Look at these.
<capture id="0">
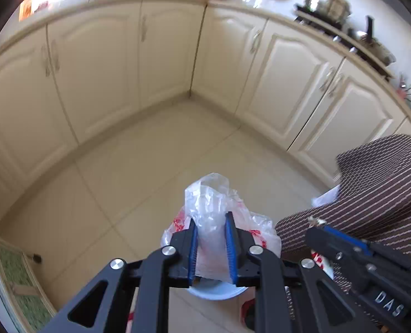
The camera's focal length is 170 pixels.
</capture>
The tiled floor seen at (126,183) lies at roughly 748 mm from the camera.
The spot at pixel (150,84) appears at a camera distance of 875 mm.
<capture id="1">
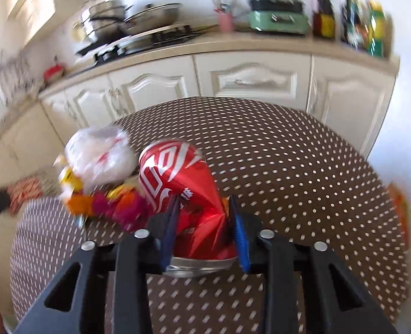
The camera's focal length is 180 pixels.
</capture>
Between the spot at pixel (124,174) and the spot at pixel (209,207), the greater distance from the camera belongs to the spot at pixel (124,174).
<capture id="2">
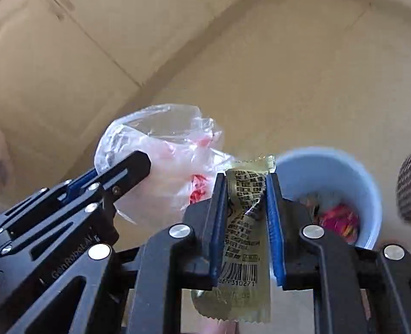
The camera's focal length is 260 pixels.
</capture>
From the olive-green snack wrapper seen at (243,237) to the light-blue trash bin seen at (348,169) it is 400 mm.
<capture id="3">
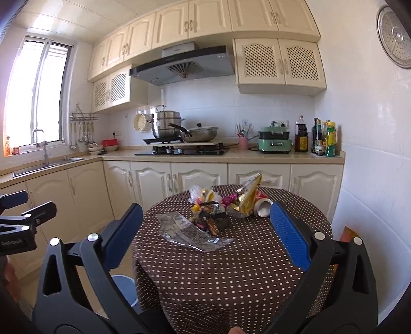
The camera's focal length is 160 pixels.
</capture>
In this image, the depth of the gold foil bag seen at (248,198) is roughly 386 mm.
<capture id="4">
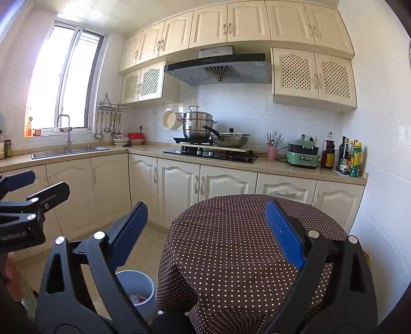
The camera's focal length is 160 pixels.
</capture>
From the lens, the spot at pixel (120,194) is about 1397 mm away.
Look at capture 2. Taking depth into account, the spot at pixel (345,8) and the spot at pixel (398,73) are 377 mm apart.
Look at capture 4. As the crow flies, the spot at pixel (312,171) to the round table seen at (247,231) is 755 mm.
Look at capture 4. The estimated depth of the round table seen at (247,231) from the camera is 409 mm.
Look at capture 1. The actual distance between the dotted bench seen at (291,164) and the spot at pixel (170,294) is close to 192 mm.
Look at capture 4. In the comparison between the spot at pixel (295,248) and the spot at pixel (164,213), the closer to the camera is the spot at pixel (295,248).
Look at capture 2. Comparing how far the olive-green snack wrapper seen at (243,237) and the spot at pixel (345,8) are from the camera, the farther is the spot at pixel (345,8).
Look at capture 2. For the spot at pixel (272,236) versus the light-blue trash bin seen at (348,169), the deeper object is the light-blue trash bin seen at (348,169).
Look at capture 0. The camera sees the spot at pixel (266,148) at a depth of 1058 mm.
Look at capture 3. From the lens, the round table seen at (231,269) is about 237 mm away.
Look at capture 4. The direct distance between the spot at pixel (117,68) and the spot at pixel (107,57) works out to 233 mm.
